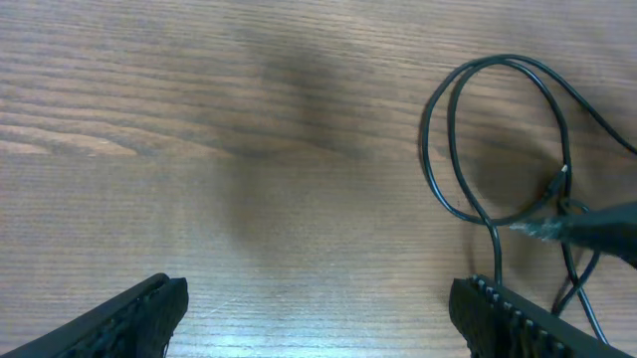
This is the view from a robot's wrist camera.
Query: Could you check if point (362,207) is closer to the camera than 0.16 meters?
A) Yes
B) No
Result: B
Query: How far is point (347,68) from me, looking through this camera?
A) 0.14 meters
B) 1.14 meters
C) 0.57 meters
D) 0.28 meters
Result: D
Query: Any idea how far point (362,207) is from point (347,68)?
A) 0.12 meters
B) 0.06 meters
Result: A
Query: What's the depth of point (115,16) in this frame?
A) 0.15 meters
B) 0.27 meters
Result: B
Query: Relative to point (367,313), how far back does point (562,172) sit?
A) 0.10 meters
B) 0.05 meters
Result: B
